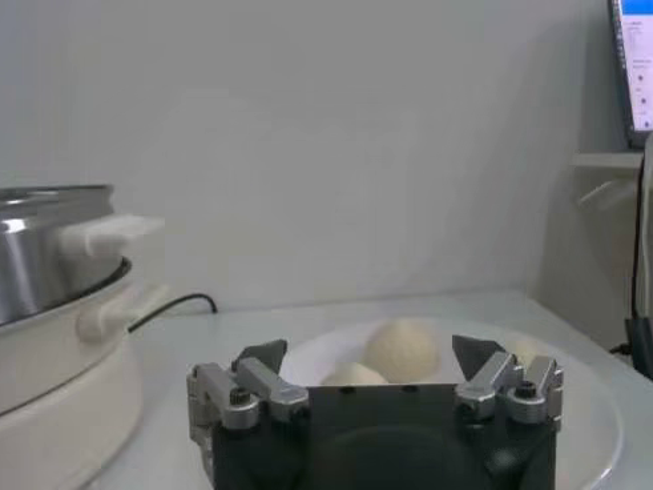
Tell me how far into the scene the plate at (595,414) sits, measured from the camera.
343 millimeters

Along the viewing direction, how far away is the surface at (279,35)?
617 millimeters

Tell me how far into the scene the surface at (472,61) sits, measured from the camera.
647 millimeters

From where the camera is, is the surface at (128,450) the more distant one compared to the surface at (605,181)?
No

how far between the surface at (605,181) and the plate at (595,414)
419 millimeters

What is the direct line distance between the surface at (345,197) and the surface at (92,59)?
387 millimeters

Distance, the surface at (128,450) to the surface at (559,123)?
721 millimeters

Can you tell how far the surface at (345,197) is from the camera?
671 millimeters

